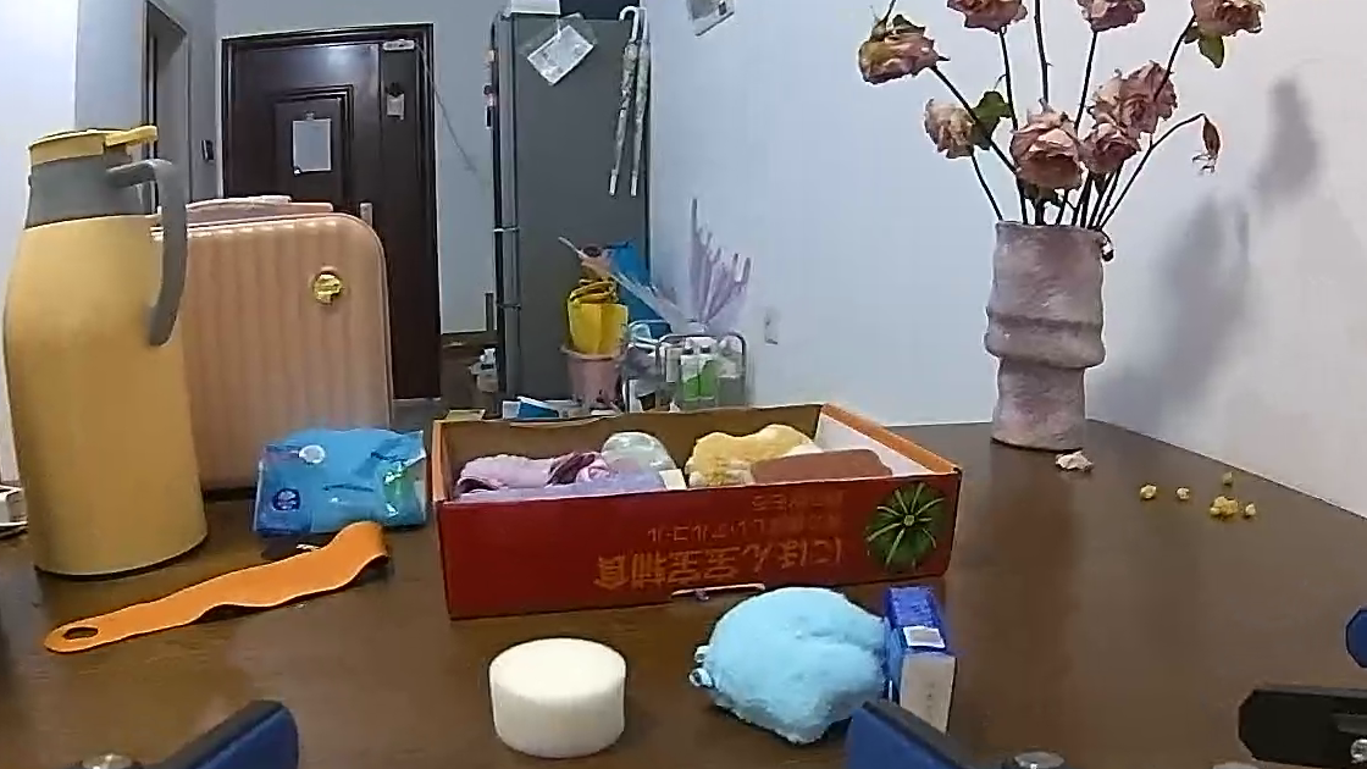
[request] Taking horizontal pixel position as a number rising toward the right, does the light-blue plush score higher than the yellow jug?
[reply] yes
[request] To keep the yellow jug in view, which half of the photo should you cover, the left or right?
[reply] right
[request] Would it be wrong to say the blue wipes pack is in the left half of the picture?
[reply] no
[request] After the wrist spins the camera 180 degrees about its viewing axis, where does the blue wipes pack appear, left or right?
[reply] right
